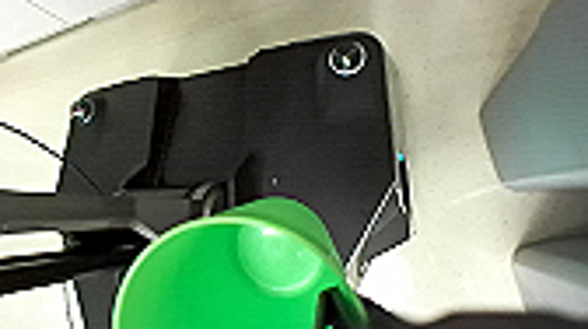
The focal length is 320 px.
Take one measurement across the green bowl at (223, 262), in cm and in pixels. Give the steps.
Actual size: about 8.7 cm
Edges: (134, 262), (341, 262)
Size in the image = 341 - 134 = 207 px
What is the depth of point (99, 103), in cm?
63.9
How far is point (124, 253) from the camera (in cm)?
35.5
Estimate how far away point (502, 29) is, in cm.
68.9
